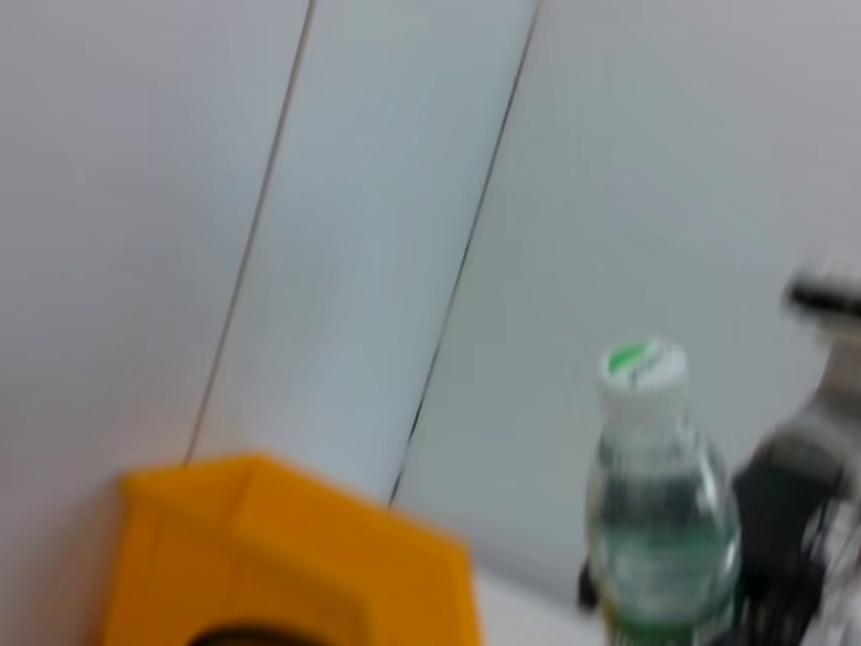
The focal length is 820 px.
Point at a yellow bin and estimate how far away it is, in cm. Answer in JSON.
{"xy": [240, 541], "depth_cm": 46.8}
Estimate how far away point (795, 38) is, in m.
0.798
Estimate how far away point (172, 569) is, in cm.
49.3
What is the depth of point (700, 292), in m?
0.832
